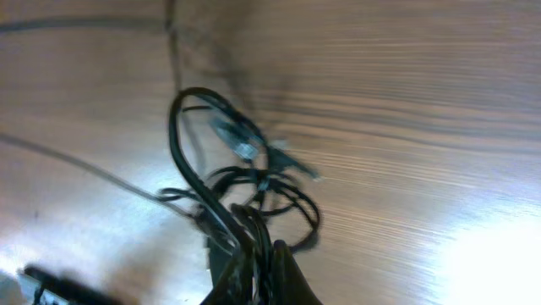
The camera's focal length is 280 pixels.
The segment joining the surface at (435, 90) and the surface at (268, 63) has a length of 12.9 centimeters.
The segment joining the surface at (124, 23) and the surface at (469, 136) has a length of 33.3 centimeters.
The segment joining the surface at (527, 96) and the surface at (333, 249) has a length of 18.2 centimeters.
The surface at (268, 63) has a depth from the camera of 23.4 centimeters.
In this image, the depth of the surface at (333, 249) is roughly 25.5 centimeters.
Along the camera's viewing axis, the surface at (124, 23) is 28.9 centimeters out.
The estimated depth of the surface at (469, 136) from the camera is 18.8 centimeters.
